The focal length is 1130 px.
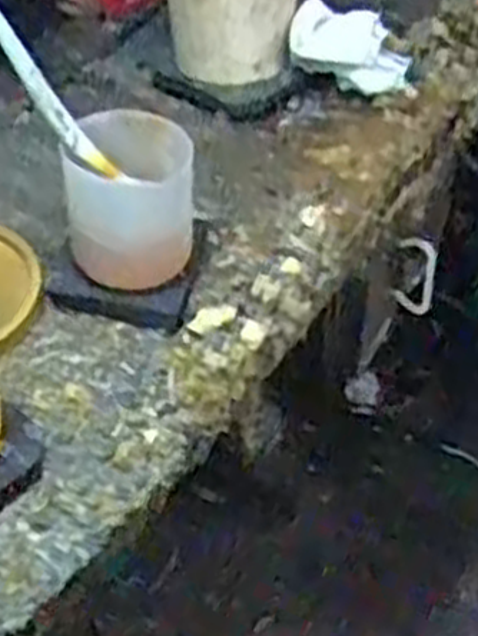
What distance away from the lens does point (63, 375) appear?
553mm

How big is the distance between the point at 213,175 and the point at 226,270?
0.087 metres

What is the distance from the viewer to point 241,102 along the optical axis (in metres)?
0.718

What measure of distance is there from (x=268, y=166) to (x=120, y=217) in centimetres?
15.0

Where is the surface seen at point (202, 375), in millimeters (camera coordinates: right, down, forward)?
(-18, 28, 550)

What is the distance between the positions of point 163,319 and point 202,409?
0.053 metres

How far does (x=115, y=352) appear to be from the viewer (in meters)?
0.561

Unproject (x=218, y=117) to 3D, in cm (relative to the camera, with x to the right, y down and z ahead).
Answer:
(-1.3, -12.5, 70.8)

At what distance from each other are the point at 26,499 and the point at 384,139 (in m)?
0.319

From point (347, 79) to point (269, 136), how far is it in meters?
0.060

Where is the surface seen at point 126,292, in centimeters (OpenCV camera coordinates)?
(-5.7, -1.3, 57.4)

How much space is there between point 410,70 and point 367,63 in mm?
36

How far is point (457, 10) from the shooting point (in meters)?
0.726

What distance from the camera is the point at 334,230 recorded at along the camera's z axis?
2.057 feet

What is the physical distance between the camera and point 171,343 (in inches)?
22.13

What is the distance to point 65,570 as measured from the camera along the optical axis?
47.8 centimetres

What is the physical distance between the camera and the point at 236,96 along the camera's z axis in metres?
0.720

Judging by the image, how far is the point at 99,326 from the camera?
573 mm
